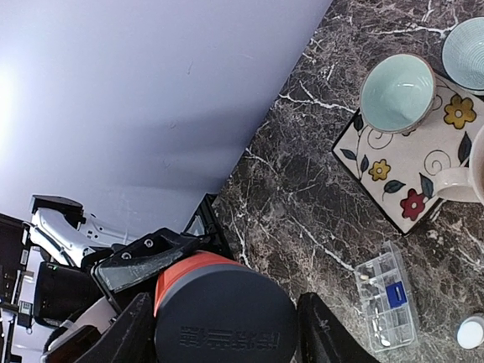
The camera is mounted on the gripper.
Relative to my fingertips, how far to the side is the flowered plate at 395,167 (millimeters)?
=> right: 242 millimeters
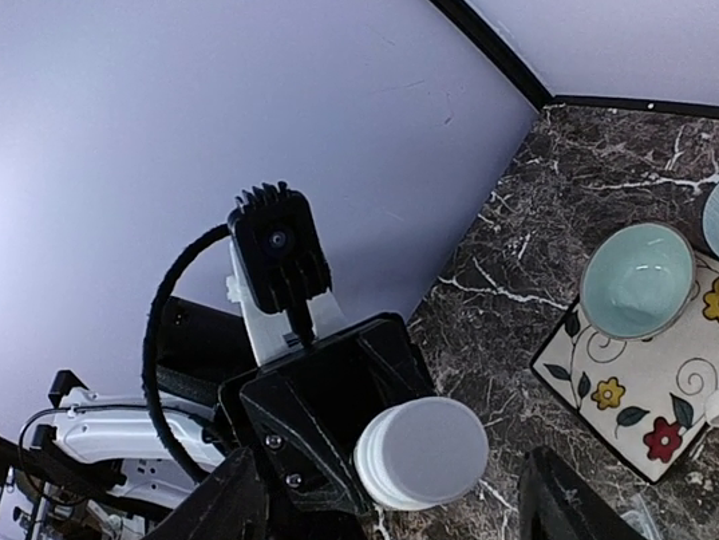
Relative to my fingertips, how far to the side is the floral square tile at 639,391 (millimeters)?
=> right: 238 millimeters
